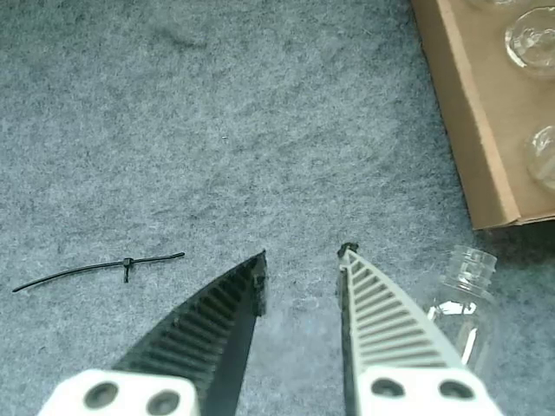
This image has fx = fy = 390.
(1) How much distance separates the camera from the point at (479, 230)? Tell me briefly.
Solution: About 19.7 cm.
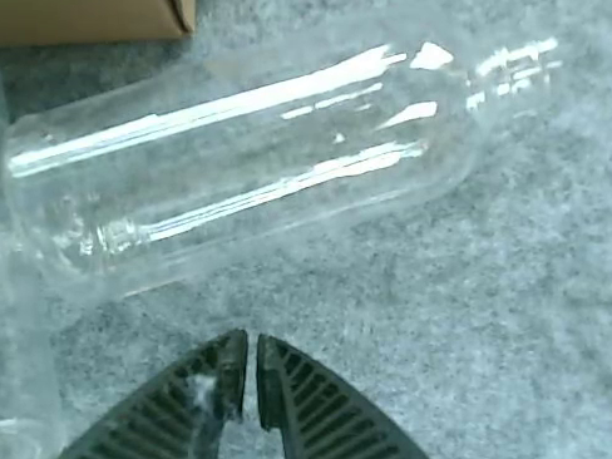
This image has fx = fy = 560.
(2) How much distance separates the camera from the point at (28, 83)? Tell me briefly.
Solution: About 14.7 cm.
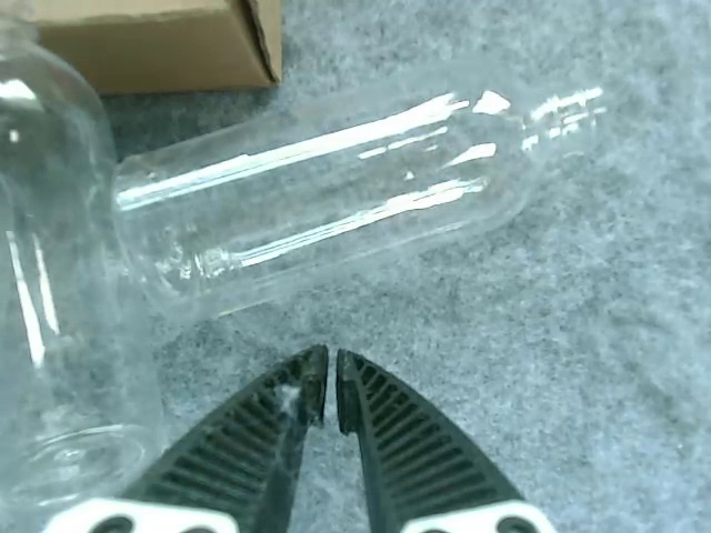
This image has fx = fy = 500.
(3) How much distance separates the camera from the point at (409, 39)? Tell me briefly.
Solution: About 14.8 cm.
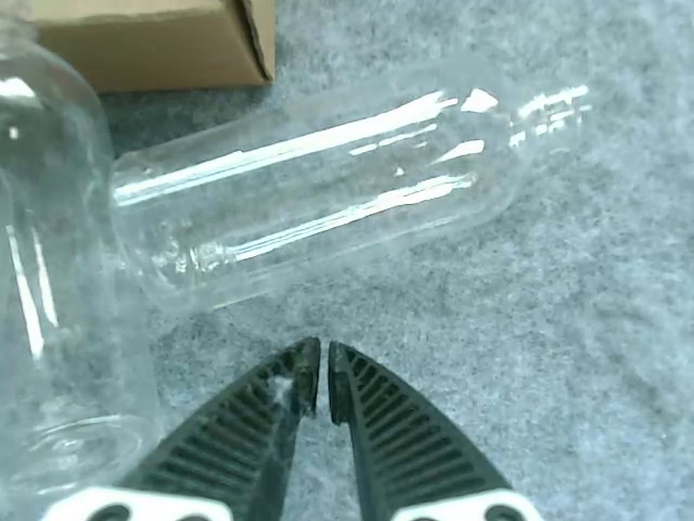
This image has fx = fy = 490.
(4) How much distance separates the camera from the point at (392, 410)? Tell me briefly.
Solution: About 9.9 cm.
